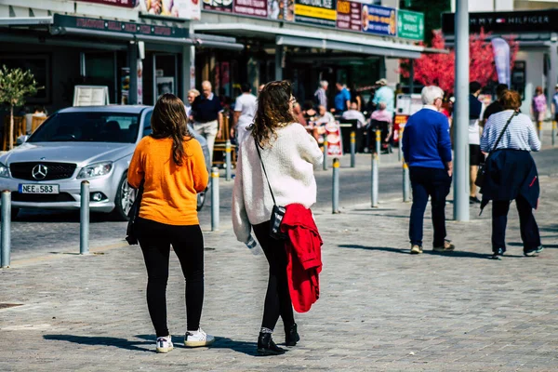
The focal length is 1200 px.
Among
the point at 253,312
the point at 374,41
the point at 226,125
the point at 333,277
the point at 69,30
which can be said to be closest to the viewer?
the point at 253,312

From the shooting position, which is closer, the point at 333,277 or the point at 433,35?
the point at 333,277

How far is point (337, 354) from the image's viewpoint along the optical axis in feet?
23.9

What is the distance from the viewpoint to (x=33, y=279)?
10.8 m

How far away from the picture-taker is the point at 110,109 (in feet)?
57.7

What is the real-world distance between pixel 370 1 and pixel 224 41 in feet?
83.2

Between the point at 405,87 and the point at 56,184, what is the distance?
179ft

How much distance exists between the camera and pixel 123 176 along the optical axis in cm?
1619

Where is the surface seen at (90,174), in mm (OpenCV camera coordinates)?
(-2497, -154, 15875)

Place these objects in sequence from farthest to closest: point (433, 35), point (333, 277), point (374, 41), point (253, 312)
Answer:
point (433, 35)
point (374, 41)
point (333, 277)
point (253, 312)

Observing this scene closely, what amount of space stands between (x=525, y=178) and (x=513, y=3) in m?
69.1

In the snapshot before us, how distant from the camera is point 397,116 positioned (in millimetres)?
35219

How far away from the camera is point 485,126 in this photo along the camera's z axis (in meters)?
12.5

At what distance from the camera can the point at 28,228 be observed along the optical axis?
1563 centimetres

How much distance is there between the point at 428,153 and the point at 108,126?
20.3 ft

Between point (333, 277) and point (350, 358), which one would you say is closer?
point (350, 358)

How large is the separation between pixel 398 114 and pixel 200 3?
24.2 feet

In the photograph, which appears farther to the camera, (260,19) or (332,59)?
(332,59)

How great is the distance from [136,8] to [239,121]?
208 inches

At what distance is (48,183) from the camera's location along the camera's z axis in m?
15.8

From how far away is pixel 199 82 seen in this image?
111 ft

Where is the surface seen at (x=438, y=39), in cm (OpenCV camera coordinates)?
(992, -911, 7444)

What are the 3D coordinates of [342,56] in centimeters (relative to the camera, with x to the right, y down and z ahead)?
(222, -452, 4169)
